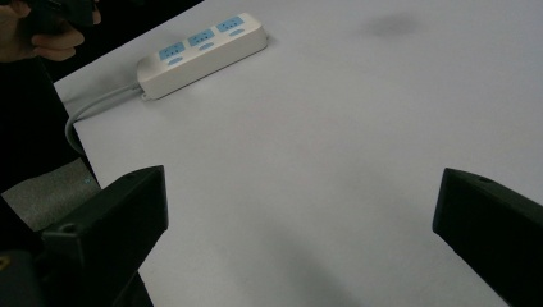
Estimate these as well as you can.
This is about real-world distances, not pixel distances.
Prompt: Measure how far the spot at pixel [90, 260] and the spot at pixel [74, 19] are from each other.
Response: 34.2 cm.

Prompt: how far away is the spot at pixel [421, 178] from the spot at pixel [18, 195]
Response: 156.0 cm.

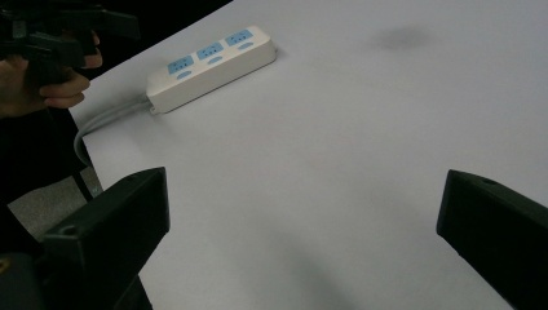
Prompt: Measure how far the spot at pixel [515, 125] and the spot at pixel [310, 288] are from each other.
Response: 17.6 cm.

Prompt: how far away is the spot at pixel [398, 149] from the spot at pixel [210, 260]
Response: 15.9 cm.

